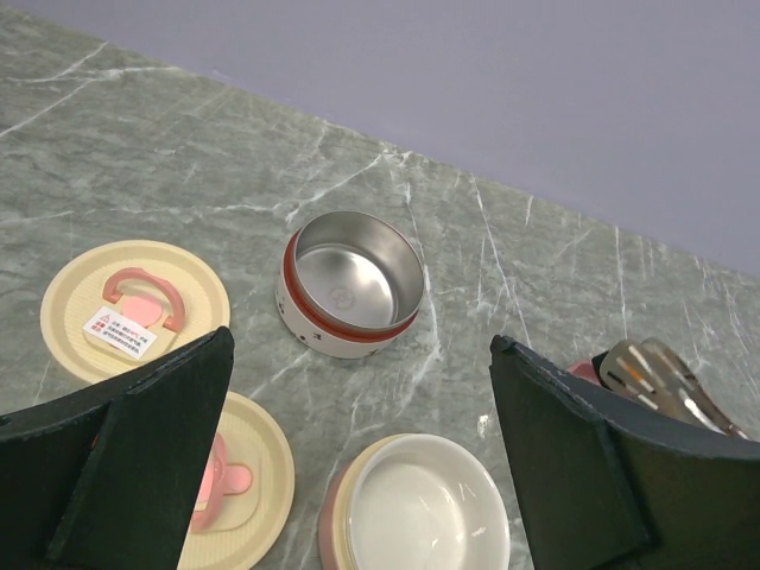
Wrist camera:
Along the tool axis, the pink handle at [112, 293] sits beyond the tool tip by 0.111 m.
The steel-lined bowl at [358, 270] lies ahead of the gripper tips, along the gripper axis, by 0.195 m.
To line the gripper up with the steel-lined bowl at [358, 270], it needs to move 0.015 m left.
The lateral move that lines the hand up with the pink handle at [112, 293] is 0.175 m left.
